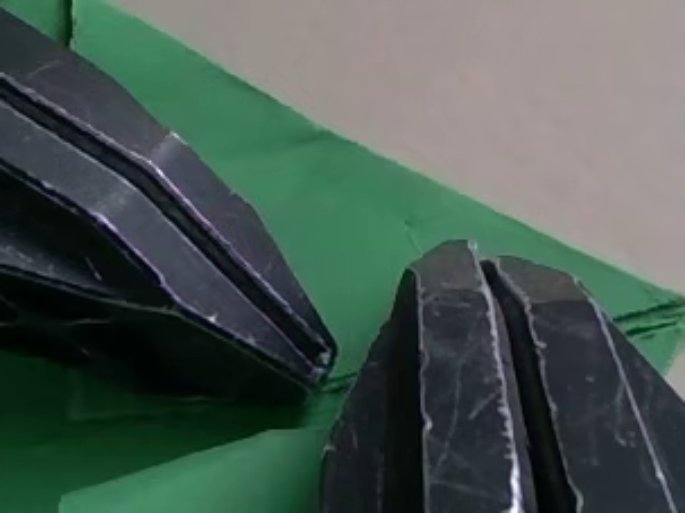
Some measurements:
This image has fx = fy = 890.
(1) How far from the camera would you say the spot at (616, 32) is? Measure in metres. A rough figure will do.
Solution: 0.13 m
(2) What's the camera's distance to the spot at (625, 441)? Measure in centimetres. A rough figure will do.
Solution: 6 cm
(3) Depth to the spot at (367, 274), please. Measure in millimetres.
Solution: 112 mm
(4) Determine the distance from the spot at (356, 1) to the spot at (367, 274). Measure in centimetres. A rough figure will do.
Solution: 5 cm
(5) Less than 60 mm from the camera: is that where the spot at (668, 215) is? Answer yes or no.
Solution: no
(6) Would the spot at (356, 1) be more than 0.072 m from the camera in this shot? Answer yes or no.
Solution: yes
